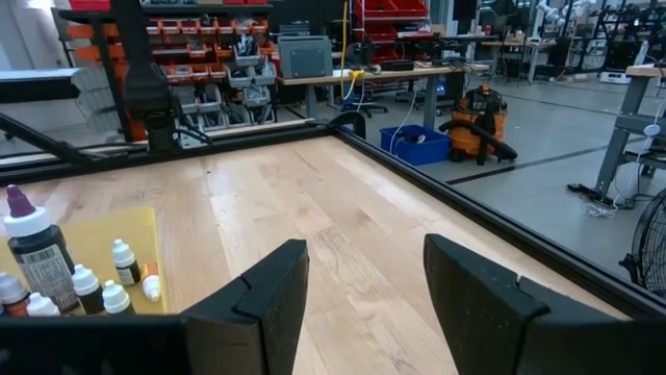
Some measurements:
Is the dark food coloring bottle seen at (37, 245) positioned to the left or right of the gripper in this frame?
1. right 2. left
2.

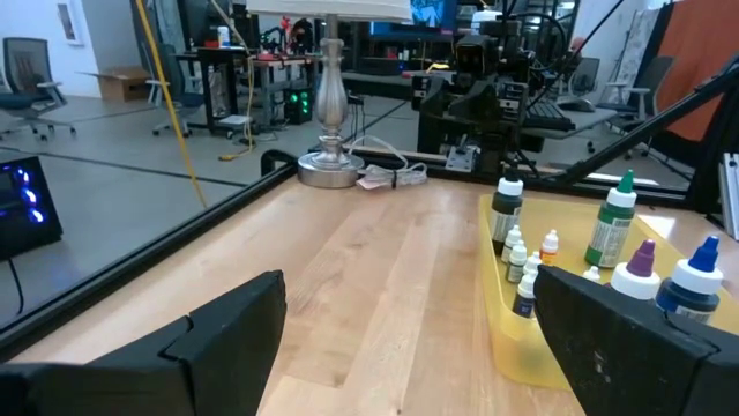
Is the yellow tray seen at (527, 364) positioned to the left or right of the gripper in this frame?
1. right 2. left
1.

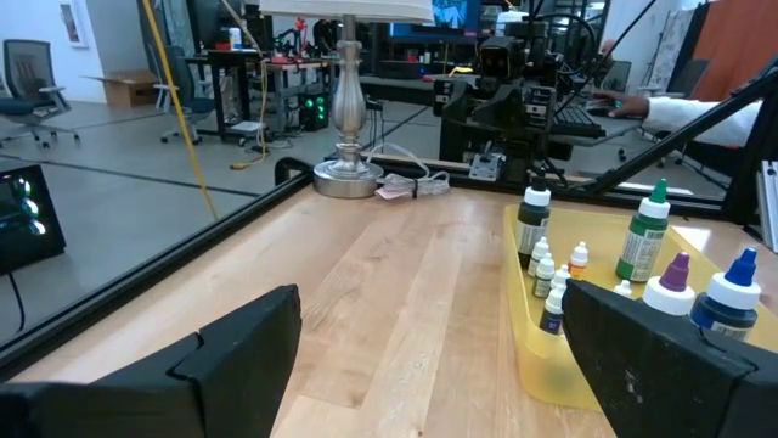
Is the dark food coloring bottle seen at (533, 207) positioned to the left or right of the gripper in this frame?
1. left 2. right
2.

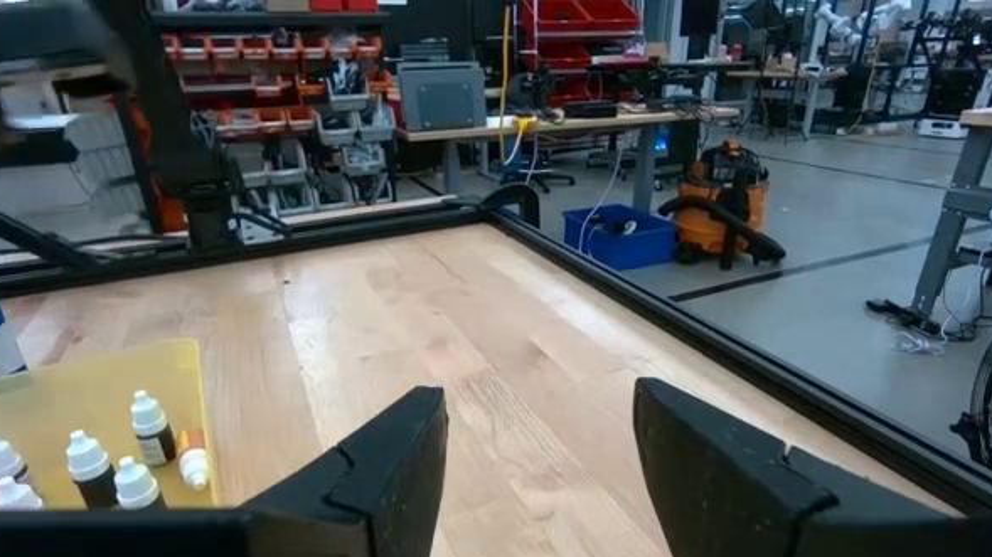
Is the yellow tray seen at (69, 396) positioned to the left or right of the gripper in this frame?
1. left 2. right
1.

